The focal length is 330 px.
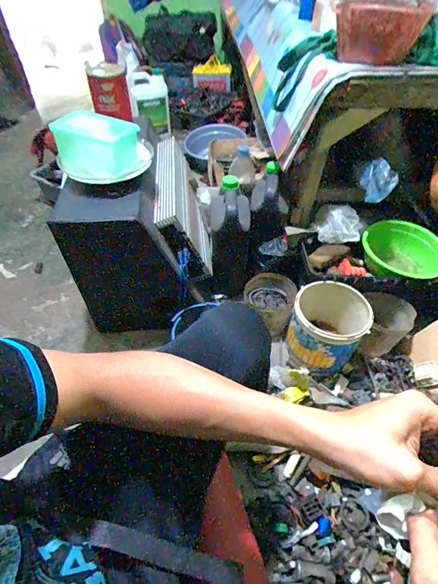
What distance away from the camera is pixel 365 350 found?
852 mm

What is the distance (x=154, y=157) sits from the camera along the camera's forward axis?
0.76m

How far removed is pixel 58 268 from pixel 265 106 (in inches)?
33.02

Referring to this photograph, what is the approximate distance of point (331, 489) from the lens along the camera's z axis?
662mm

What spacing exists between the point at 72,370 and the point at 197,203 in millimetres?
746

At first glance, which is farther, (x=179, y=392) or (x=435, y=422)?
(x=179, y=392)

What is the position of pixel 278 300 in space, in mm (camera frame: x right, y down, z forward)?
(176, 26, 961)

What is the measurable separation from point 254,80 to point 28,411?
1.26 meters

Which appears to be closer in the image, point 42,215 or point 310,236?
point 310,236

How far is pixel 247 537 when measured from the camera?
0.50 m

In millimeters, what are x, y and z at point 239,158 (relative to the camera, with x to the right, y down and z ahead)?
(61, -395, 965)

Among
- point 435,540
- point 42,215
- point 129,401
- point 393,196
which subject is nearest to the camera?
point 435,540

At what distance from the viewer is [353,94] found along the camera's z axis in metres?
0.72

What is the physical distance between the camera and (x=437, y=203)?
86.9 centimetres

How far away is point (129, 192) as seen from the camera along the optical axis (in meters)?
0.75

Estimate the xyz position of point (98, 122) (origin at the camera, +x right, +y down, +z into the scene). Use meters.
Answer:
(-0.258, -0.363, 0.698)

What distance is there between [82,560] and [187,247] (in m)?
0.65

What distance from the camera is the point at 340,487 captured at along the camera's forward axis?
25.88 inches

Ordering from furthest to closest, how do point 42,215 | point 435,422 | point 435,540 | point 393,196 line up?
point 42,215, point 393,196, point 435,422, point 435,540

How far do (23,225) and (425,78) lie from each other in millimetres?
1385

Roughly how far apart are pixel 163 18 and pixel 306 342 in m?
1.87

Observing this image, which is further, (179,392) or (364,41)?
(364,41)

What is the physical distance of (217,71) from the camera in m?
1.80
